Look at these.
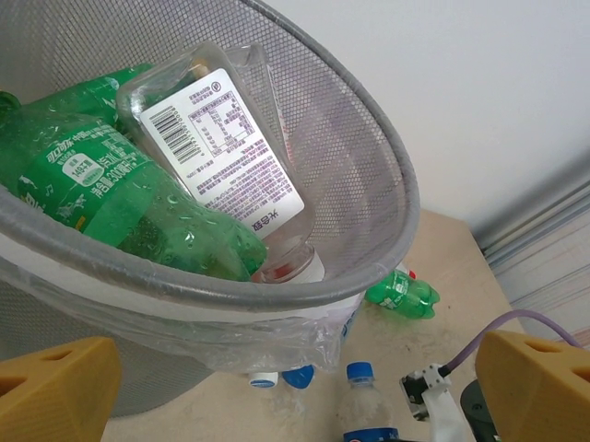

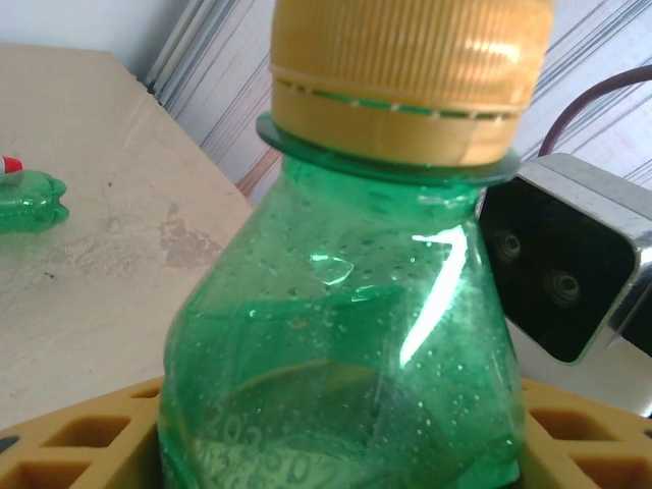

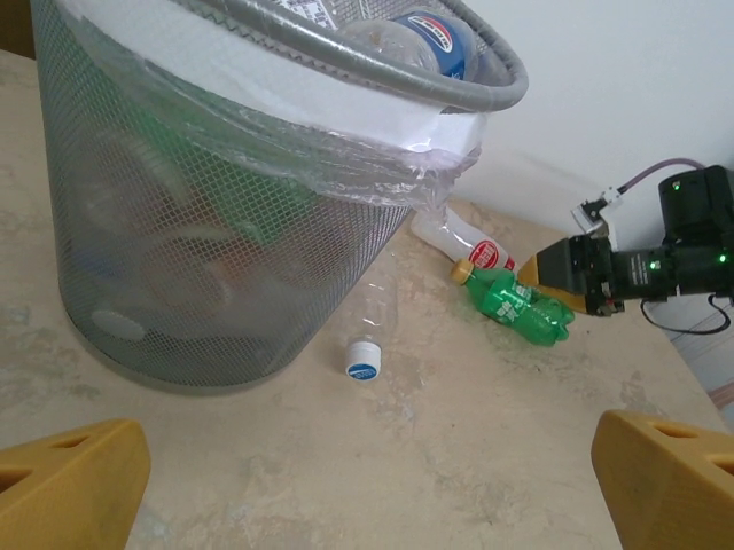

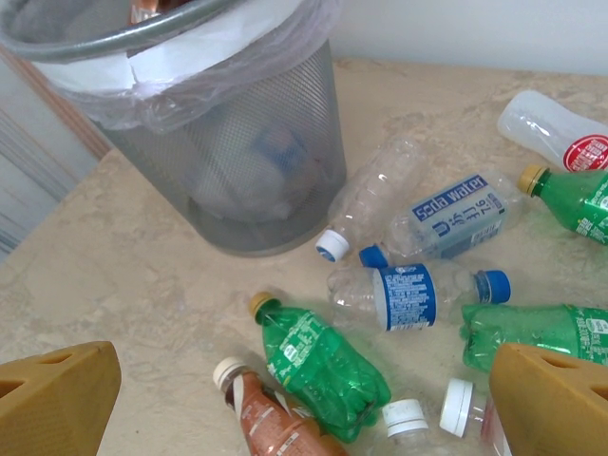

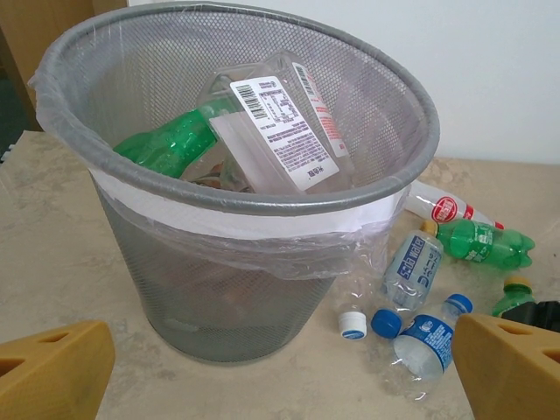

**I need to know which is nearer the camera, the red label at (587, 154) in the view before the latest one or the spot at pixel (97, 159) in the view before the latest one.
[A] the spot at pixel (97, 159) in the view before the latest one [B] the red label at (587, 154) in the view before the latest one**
[B]

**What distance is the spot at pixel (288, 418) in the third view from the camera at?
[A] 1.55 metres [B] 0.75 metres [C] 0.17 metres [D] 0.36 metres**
[D]

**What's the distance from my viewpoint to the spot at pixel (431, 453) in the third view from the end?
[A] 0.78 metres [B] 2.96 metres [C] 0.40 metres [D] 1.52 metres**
[C]

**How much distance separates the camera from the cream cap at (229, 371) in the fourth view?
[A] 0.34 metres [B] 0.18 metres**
[A]

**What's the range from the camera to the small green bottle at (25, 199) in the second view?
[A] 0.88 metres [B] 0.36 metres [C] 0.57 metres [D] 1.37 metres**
[B]

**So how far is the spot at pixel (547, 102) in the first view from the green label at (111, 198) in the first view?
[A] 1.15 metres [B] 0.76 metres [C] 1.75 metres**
[B]

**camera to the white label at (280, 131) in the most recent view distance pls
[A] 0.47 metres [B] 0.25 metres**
[B]

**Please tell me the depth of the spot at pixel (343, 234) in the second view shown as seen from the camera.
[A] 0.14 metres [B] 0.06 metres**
[B]

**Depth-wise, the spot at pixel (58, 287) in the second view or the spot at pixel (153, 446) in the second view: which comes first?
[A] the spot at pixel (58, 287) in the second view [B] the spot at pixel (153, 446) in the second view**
[B]

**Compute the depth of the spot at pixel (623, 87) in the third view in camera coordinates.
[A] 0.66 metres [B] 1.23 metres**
[A]

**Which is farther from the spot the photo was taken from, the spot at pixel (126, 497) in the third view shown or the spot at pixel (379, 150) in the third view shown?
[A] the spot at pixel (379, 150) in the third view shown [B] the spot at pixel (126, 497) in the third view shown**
[A]

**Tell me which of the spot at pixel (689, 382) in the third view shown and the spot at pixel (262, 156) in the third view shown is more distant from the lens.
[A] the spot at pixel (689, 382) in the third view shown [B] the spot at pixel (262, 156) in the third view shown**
[A]

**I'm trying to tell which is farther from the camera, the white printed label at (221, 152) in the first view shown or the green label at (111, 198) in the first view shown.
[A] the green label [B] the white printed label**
[B]

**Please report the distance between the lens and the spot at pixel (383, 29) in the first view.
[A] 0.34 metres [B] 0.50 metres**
[B]

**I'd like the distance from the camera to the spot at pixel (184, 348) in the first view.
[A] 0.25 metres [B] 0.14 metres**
[B]

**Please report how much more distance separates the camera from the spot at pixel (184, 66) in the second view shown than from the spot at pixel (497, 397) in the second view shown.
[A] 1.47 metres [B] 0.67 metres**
[B]

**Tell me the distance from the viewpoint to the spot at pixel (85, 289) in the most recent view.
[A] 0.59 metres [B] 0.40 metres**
[B]

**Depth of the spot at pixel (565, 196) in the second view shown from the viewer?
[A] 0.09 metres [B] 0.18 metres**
[A]

